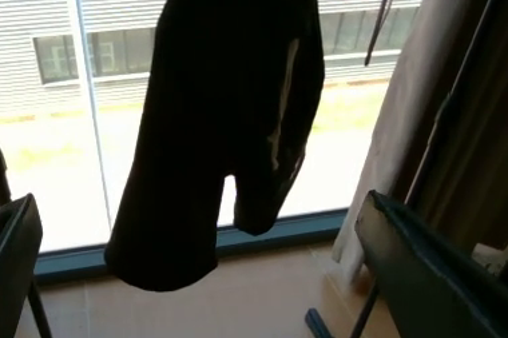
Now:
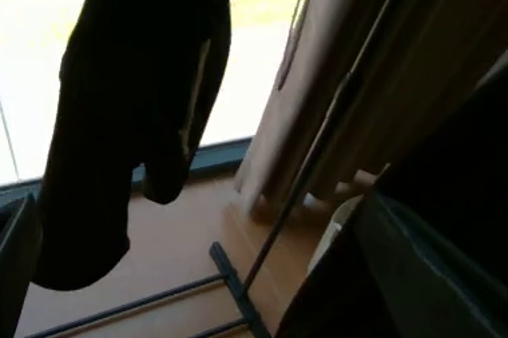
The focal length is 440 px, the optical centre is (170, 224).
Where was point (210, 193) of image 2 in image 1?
[306, 261]
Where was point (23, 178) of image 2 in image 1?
hidden
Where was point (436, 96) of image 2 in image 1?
out of view
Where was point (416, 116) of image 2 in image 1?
out of view
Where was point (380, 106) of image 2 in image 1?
[494, 163]
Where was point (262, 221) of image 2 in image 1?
[364, 292]
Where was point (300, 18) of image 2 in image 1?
[394, 73]
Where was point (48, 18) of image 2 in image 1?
hidden
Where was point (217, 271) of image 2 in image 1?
out of view
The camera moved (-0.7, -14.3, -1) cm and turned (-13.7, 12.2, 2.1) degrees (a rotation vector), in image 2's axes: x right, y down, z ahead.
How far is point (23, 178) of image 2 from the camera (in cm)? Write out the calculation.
Same point in image 1: hidden, so can't triangulate
Estimated depth ≈ 147.1 cm
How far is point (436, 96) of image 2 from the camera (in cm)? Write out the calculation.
Same point in image 1: out of view, so can't triangulate
Estimated depth ≈ 146.6 cm
